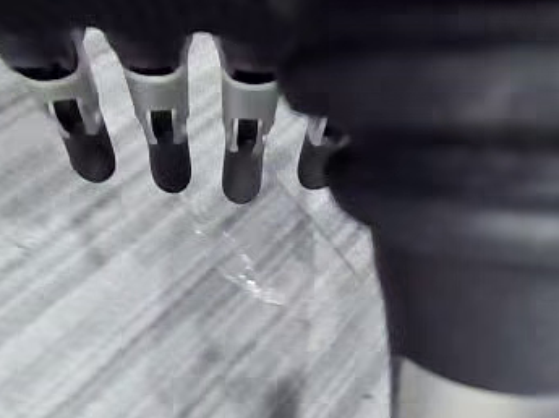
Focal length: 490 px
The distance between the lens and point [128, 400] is 47.2 centimetres.
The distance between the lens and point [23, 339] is 45.5 centimetres.
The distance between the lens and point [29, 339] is 45.7 centimetres.
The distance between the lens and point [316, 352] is 58.5 centimetres.
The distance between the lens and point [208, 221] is 58.9 centimetres.
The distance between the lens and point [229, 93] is 15.7 centimetres.
